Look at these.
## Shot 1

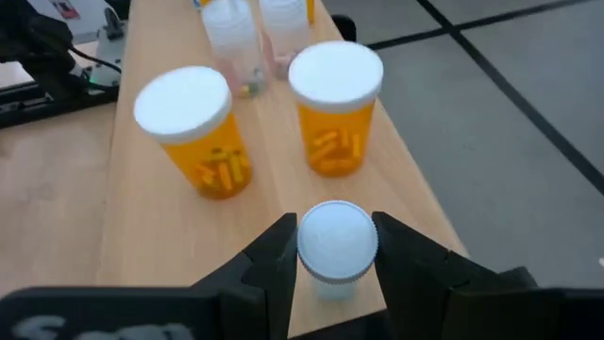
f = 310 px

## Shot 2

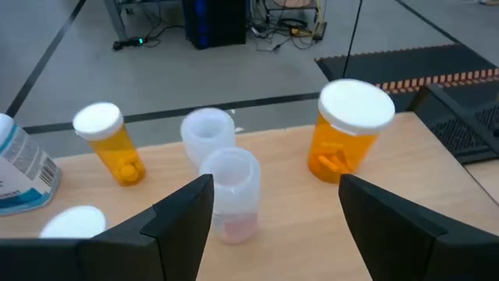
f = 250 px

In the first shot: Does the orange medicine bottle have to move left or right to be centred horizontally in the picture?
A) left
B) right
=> B) right
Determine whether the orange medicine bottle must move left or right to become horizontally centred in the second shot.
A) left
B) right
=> A) left
